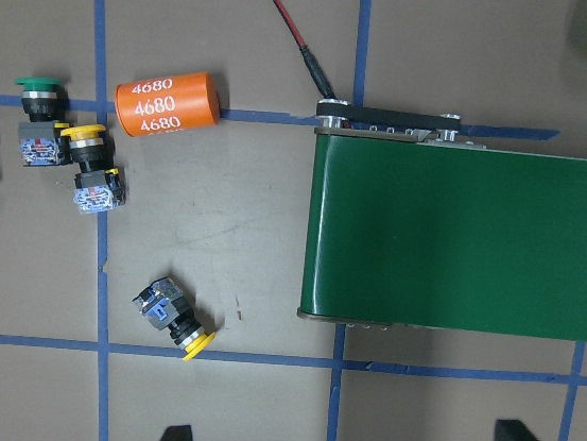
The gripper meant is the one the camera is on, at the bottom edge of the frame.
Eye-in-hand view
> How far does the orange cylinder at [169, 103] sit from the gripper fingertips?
About 34.1 centimeters straight-line.
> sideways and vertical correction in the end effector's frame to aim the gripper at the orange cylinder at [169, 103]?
It's 12.6 centimeters to the left and 15.7 centimeters up in the gripper's frame.
